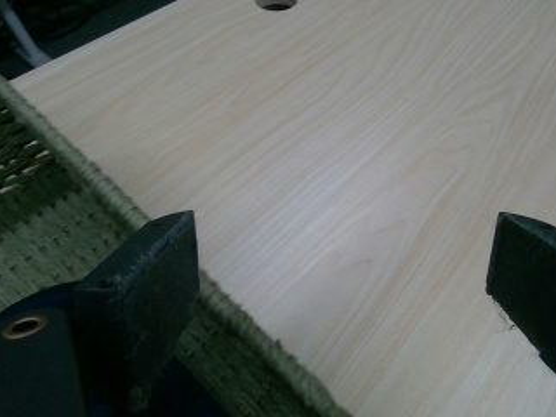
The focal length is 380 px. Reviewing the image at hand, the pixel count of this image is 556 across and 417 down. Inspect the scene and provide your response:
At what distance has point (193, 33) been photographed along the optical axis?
15.97 inches

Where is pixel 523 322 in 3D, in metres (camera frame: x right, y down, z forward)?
(0.055, 0.026, 0.080)

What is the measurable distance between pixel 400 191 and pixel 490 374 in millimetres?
136

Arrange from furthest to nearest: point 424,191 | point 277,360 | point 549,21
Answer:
point 549,21 > point 424,191 > point 277,360

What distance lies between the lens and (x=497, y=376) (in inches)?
8.21

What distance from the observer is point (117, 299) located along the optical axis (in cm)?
6.5

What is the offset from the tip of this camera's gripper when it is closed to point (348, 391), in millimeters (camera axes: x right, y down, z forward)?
(20, 97, 98)

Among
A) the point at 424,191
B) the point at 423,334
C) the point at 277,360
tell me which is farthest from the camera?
the point at 424,191

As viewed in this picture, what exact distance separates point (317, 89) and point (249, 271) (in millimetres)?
191

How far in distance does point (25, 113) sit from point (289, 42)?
291 millimetres

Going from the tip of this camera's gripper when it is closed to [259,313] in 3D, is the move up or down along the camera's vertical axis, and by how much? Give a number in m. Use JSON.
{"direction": "down", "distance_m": 0.059}

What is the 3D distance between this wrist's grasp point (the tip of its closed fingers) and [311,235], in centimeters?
15.5

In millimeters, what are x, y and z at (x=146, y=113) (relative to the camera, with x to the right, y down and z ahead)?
(-115, -83, 341)

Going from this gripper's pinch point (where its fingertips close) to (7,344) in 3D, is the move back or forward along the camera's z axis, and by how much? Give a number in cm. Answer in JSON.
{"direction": "back", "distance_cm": 5.1}

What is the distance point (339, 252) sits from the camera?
0.257 m

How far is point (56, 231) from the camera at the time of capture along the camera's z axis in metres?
0.271

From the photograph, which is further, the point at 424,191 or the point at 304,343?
the point at 424,191

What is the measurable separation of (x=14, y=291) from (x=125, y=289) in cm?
23.2

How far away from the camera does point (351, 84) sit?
354mm

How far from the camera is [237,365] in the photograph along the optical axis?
212 millimetres

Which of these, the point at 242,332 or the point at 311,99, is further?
the point at 311,99

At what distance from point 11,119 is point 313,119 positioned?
0.713 ft

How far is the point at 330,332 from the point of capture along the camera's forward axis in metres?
0.228

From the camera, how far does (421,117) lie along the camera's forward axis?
0.327 m

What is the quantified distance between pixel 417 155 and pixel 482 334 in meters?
0.146

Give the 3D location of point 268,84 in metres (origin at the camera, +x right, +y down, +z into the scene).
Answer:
(-0.008, -0.118, 0.357)

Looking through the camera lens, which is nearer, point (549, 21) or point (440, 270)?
point (440, 270)
